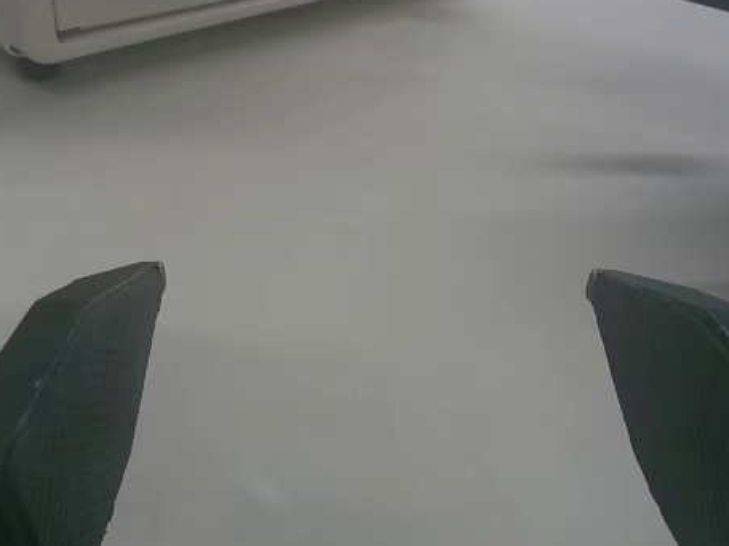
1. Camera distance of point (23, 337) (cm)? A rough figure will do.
Looks like 7 cm.
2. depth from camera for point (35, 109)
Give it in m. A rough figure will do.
It's about 0.22 m away.
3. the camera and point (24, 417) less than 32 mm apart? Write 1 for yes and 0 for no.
0
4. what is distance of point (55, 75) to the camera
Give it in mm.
Somewhere near 235 mm.
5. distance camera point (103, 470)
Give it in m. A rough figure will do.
Point (103, 470) sits about 0.07 m away.
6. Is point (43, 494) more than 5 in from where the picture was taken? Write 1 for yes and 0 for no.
0
